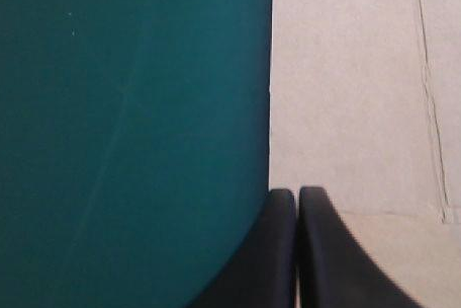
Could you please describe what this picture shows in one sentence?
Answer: The tips of a dark gripper are at the bottom edge, in front of a smooth dark teal area on the left and a pale beige surface with thin seam lines on the right.
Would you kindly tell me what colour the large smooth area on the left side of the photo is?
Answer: It is a dark teal colour.
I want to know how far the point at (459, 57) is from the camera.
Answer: 31.2 cm
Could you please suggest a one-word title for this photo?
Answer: Close-up
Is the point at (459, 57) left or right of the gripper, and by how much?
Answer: right: 10.4 cm
